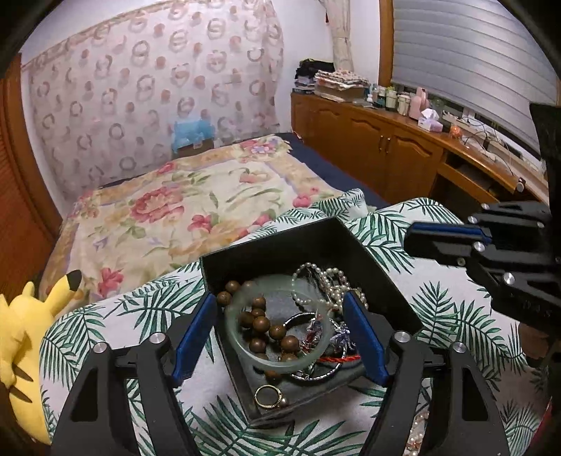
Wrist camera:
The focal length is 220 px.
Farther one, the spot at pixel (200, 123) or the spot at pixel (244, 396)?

spot at pixel (200, 123)

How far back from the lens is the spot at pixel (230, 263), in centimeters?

17.6

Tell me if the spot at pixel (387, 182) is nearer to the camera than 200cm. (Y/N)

Y.

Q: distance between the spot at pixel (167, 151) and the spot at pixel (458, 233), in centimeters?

200.2

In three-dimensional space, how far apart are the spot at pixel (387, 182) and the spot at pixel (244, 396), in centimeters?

144.5

